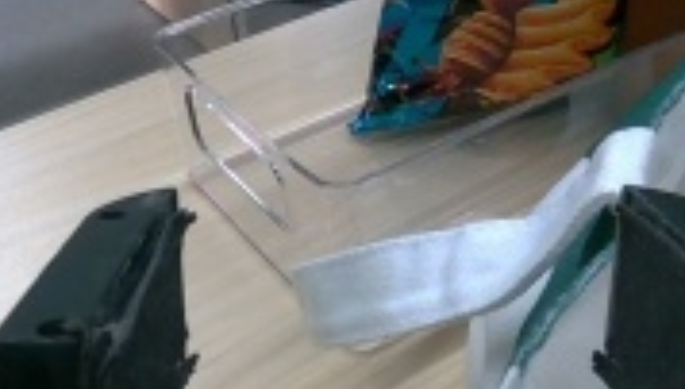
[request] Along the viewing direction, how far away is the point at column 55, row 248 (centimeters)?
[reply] Estimated at 37.9 centimeters.
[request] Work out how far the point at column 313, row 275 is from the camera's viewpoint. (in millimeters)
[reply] Approximately 228 millimeters.
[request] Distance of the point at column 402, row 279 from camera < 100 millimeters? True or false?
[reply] False
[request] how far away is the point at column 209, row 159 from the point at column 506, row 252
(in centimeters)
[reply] Roughly 25.7 centimeters.
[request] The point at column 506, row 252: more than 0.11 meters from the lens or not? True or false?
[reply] True
